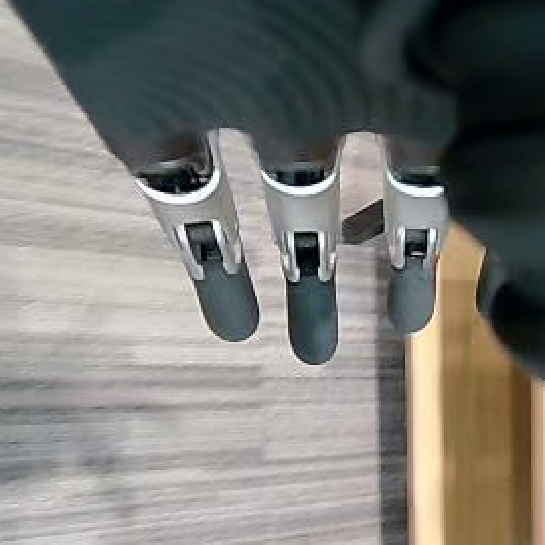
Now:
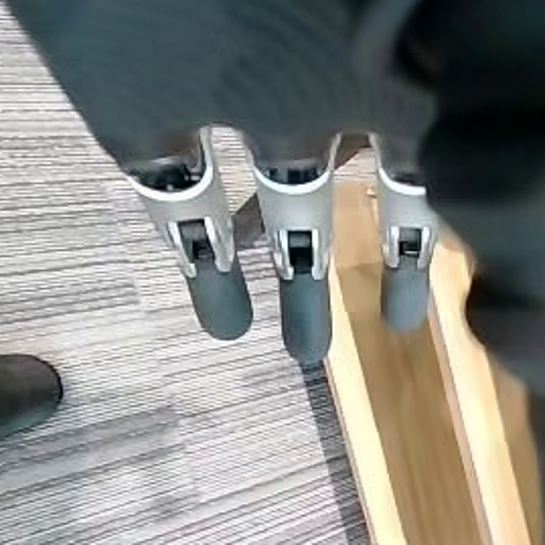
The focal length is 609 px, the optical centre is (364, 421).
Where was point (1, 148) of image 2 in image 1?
hidden
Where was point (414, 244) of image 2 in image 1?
on the gripper
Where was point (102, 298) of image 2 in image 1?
hidden
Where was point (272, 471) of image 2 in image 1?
[327, 449]
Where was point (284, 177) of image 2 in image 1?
on the gripper
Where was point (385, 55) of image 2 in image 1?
on the gripper
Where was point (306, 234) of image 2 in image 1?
on the gripper
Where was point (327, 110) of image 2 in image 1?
on the gripper
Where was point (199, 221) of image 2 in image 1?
on the gripper
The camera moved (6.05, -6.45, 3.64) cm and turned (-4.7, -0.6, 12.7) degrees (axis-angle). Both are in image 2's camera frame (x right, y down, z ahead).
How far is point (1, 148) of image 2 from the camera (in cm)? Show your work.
Same point in image 1: hidden, so can't triangulate
Depth ≈ 48.7 cm
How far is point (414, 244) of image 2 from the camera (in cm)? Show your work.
Same point in image 1: it moves with the camera, so can't triangulate
Depth ≈ 14.2 cm
